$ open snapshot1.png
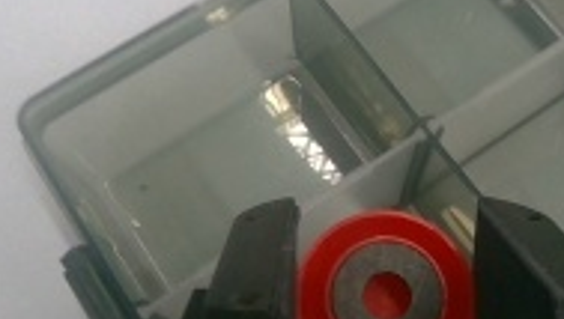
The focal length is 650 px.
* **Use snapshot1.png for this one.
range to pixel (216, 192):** 16.4 cm
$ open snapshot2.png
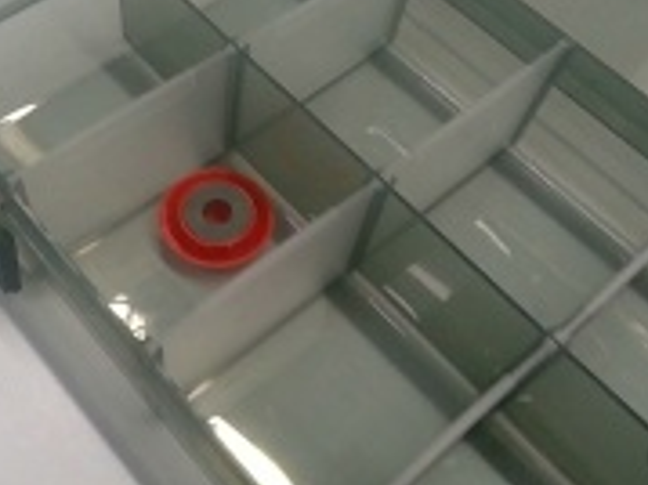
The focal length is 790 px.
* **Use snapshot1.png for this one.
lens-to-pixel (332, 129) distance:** 16.8 cm
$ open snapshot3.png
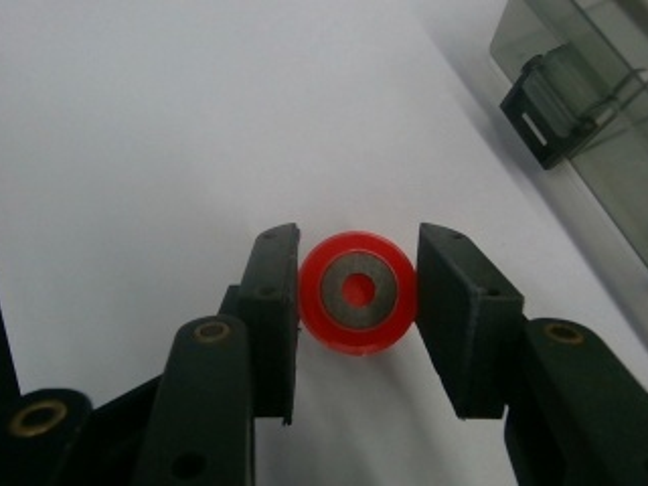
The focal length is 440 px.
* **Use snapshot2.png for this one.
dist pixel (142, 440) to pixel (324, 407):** 4.4 cm
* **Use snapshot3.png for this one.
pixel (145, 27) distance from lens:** 16.9 cm
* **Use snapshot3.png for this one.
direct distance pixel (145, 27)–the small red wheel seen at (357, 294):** 14.5 cm
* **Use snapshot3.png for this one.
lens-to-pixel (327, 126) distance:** 15.4 cm
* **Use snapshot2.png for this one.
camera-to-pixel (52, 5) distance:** 19.6 cm
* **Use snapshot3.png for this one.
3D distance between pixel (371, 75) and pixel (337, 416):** 11.5 cm
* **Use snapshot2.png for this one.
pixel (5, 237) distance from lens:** 16.9 cm
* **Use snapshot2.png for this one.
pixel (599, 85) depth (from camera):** 20.1 cm
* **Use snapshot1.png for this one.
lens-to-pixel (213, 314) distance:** 7.1 cm
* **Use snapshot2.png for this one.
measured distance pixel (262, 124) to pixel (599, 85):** 8.1 cm
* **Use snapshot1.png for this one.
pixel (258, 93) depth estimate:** 17.3 cm
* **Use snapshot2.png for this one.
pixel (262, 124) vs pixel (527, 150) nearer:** Pixel (262, 124)
